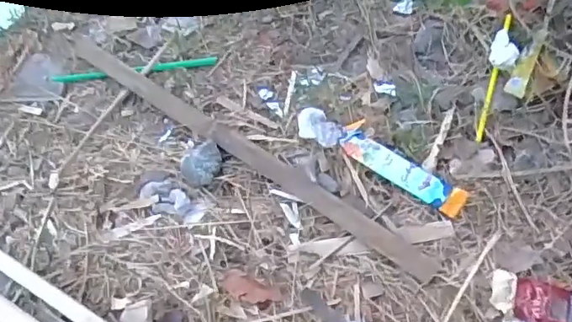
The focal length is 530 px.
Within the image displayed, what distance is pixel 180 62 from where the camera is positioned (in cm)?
68.2

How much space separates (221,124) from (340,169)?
0.481ft

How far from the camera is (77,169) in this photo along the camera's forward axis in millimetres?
604

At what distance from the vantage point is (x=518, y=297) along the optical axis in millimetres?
490

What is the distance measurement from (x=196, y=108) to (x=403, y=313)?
33.2cm

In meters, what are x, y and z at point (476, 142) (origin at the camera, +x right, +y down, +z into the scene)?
(0.212, -0.020, 0.591)

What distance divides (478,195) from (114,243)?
380 millimetres

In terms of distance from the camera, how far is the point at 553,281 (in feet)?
1.631

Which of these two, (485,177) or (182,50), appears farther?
(182,50)

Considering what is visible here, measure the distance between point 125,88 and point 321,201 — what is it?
292 millimetres

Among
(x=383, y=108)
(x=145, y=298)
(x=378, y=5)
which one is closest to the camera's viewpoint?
(x=145, y=298)

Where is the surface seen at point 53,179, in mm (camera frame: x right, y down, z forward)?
(-263, 21, 601)

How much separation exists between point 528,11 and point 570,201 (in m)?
0.266

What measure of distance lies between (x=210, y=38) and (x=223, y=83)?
0.263 ft

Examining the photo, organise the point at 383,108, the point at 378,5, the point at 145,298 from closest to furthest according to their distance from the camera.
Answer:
the point at 145,298 → the point at 383,108 → the point at 378,5

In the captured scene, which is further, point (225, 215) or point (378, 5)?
point (378, 5)

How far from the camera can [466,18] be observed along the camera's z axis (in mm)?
684

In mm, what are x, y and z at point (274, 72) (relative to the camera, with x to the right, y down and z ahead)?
(-14, -110, 665)

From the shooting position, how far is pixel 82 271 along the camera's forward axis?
538 millimetres

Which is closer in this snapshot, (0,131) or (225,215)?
(225,215)

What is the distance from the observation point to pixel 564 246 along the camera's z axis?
520mm

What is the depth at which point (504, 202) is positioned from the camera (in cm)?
54.7

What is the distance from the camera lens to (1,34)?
0.737 m
